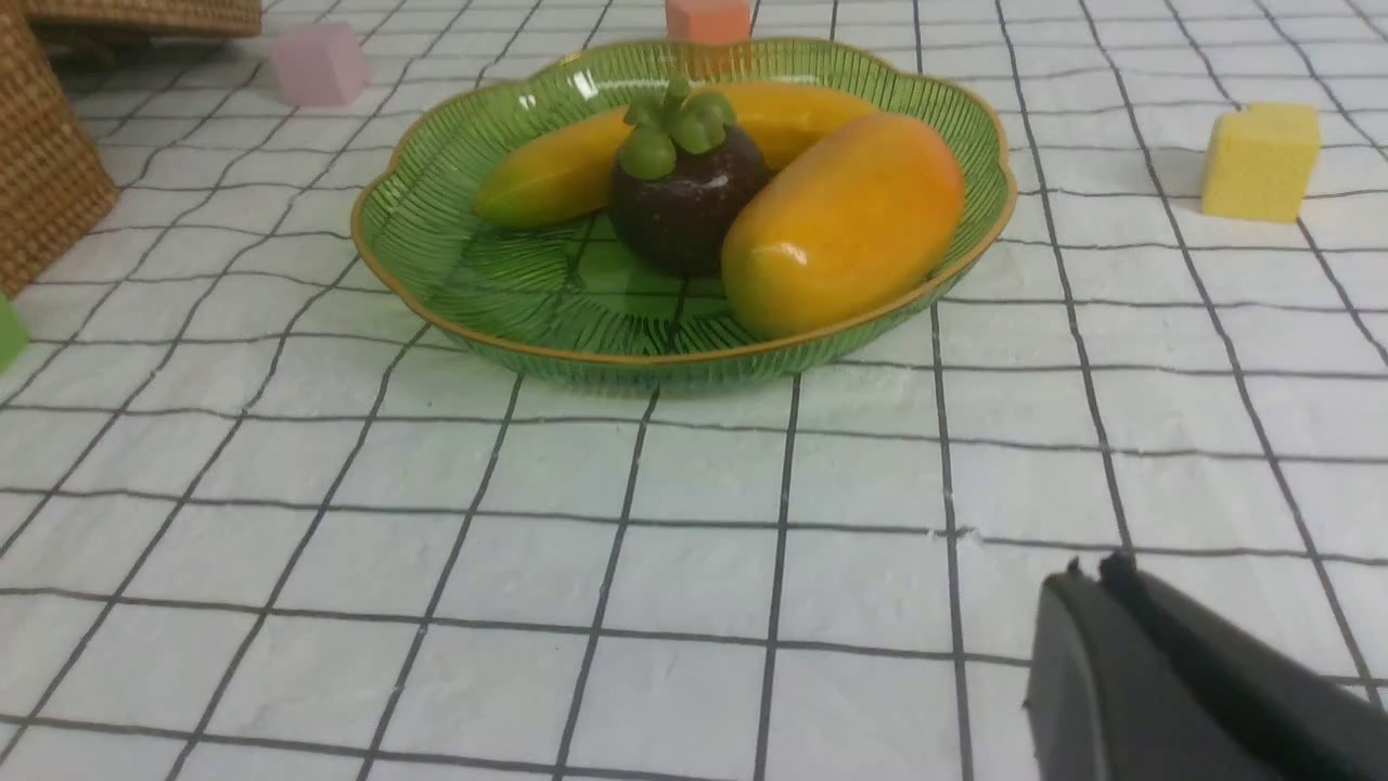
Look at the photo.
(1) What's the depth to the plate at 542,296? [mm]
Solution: 387 mm from the camera.
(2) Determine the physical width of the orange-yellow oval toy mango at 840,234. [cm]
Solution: About 5.8 cm across.
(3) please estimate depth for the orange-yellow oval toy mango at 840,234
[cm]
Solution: 31.3 cm, roughly.
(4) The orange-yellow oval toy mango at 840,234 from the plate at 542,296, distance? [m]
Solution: I get 0.131 m.
